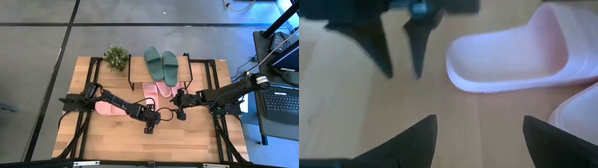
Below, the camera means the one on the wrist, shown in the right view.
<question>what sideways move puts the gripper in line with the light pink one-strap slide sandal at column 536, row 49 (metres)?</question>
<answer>0.090 to the right</answer>
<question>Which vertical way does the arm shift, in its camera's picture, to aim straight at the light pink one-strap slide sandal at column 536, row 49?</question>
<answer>up</answer>
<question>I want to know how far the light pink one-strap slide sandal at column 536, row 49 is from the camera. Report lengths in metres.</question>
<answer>0.247</answer>
